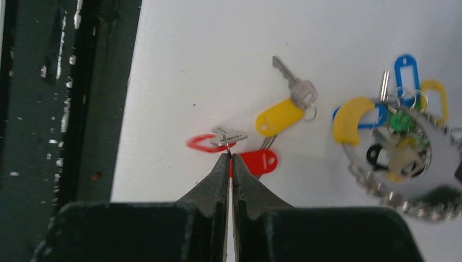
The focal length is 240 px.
Query: please estimate depth for the yellow key seen at (430, 84)
Result: 8.9in.
Query: Would you mind estimating how wide the yellow tag seen at (281, 115) is?
Result: 0.9in.
Query: I'd like the distance from the camera to the yellow tag seen at (281, 115).
Result: 7.9in.
Query: what length is the yellow tag seen at (281, 115)
Result: 1.6in.
